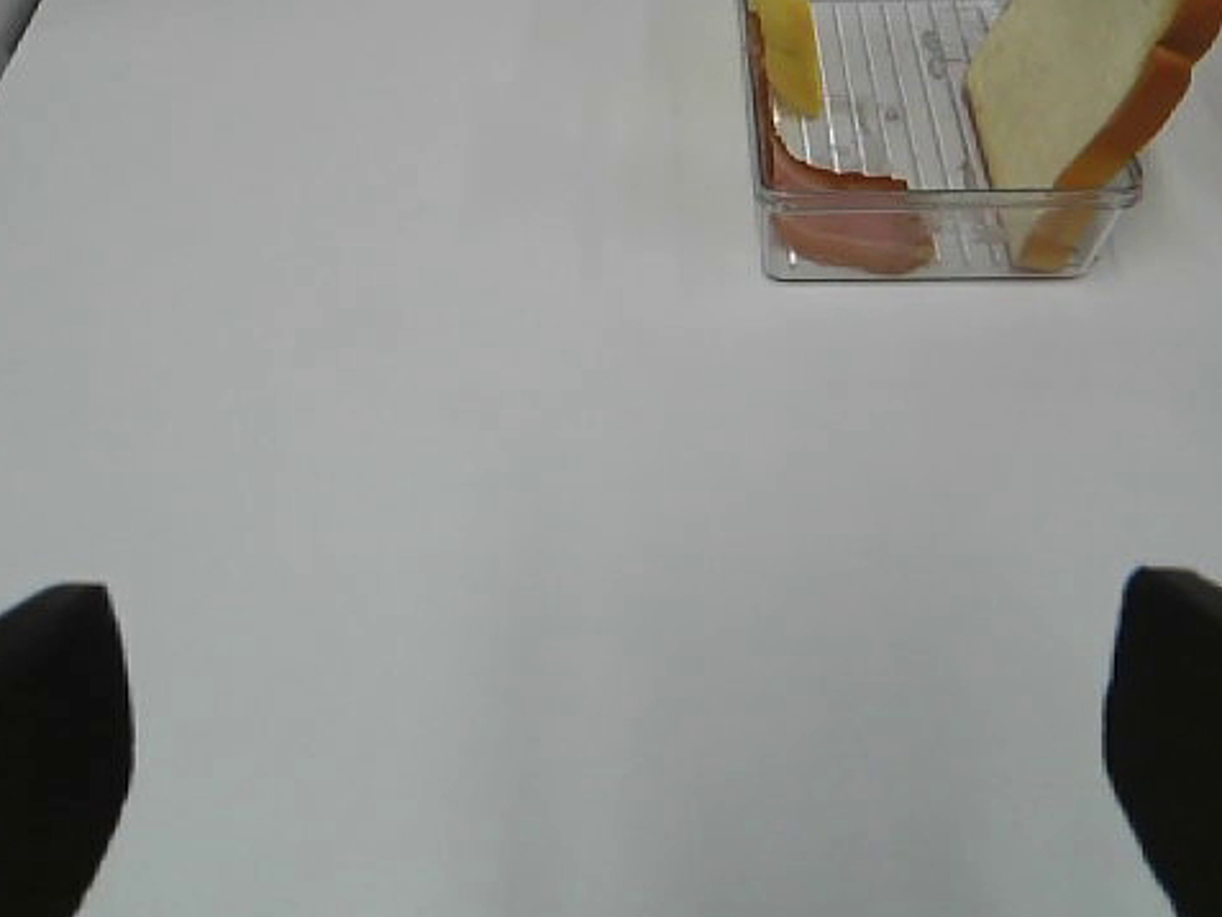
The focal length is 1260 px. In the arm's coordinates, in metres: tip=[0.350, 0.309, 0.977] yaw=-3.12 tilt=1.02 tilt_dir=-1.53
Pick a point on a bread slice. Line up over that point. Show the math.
Bread slice: pixel (1079, 70)
Going straight down, the gripper lands: below the picture
Offset right in the picture ≈ 0.160 m
Offset up in the picture ≈ 0.297 m
Picture right, in the arm's axes = (cos(yaw), sin(yaw)) = (cos(-3.12), sin(-3.12)) = (-1.000, -0.022)
Picture up, in the arm's axes = (-sin(yaw), cos(yaw)) = (0.022, -1.000)
Move = offset right × picture right + offset up × picture up = 0.160 × (-1.000, -0.022) + 0.297 × (0.022, -1.000) = (-0.153, -0.301) m
Target = tip + move = (0.350, 0.309) + (-0.153, -0.301) = (0.197, 0.008) m
Length of the move = √((-0.153)² + (-0.301)²) = 0.338 m
Lined up to begin with (within 0.02 m)? 0.338 ≥ 0.02, so no
